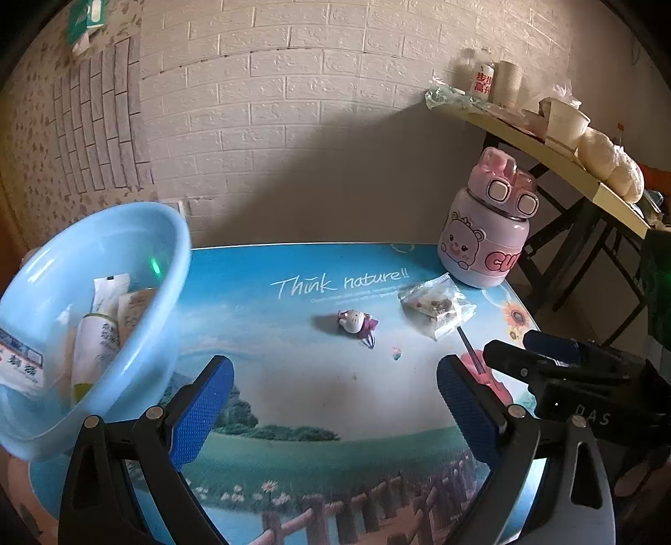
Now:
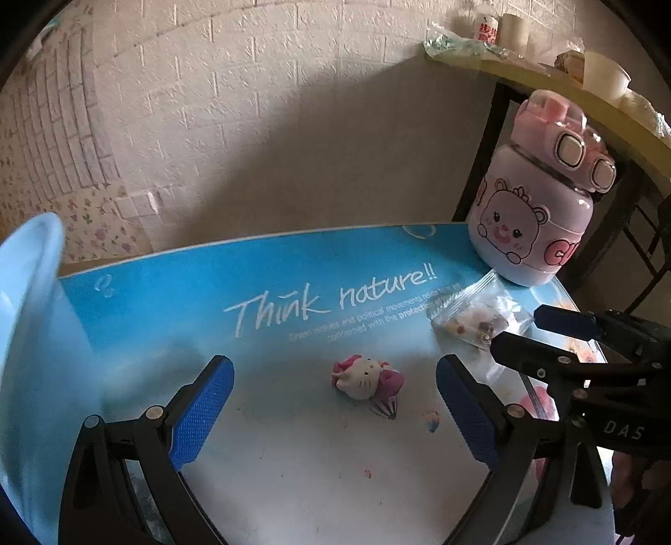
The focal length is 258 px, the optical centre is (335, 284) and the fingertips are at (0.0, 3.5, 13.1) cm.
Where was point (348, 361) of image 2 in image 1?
[347, 311]
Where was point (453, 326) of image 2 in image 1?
[414, 303]
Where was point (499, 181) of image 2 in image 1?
[454, 213]
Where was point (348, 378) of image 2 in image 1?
[346, 318]
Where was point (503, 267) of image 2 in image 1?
[456, 272]
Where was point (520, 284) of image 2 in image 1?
[471, 285]
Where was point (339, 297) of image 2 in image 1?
[343, 282]
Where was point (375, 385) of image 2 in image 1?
[361, 324]
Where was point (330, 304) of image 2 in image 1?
[338, 286]
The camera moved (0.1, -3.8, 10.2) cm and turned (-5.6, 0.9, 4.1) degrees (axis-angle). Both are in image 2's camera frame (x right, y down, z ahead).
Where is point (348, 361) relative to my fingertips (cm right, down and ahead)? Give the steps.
Same point in image 1: (347, 311)
Lens distortion: small
With the camera's turn undone = (347, 311) rotated by (5.6, -0.9, -4.1) degrees = (344, 285)
Parallax in y = 285 - 361 = -76 px
Pixels from centre = 285 - 284 = 1 px
Depth = (focal length * move down - pixels from centre * move ahead) / parallax = (258 * (-3.8) - 1 * 10.2) / (-76) = (-980.4 - 10.2) / (-76) = -990.6 / (-76) = 13.0 cm
Right of the camera = (x - centre x) * depth / focal length = (348 - 335) * 13.0 / 258 = 0.7 cm
Down from the camera = (y - centre y) * depth / focal length = (361 - 284) * 13.0 / 258 = 3.9 cm
From the fingertips = (right, down, depth) - fingertips = (0.7, 3.9, 13.0) - (0.0, 3.5, 13.1) = (0.7, 0.4, -0.1) cm
Between the fingers? yes
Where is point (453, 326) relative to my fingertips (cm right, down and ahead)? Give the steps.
Same point in image 1: (414, 303)
Lens distortion: small
With the camera's turn undone = (414, 303) rotated by (5.6, -0.9, -4.1) degrees = (410, 272)
Parallax in y = 272 - 326 = -54 px
Pixels from centre = 272 - 284 = -12 px
Depth = (focal length * move down - pixels from centre * move ahead) / parallax = (258 * (-3.8) - (-12) * 10.2) / (-54) = (-980.4 - (-122.4)) / (-54) = -858 / (-54) = 15.9 cm
Right of the camera: about 8.0 cm
Down from the camera: about 2.9 cm
From the fingertips = (right, down, depth) - fingertips = (8.0, 2.9, 15.9) - (0.0, 3.5, 13.1) = (8.0, -0.6, 2.8) cm
Between the fingers? no
